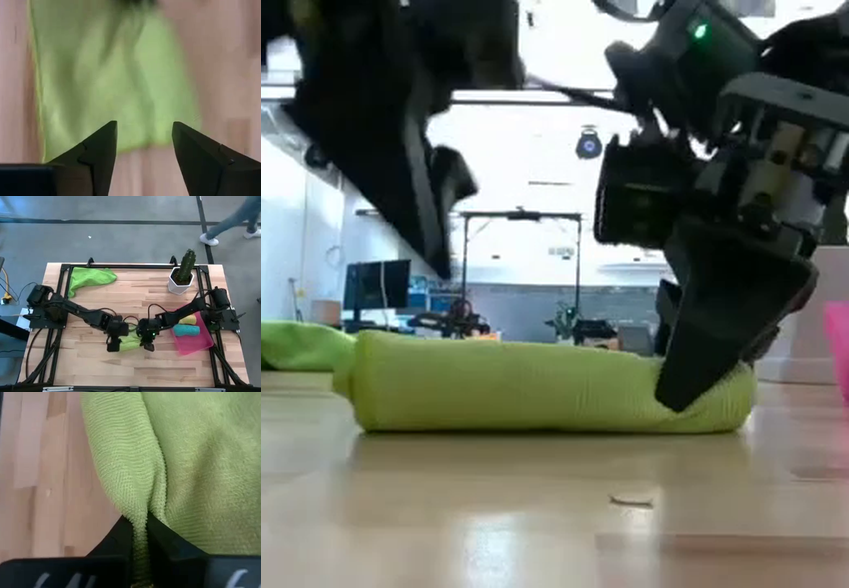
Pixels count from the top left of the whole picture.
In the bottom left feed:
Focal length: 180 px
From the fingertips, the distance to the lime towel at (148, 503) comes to 0.5 inches.
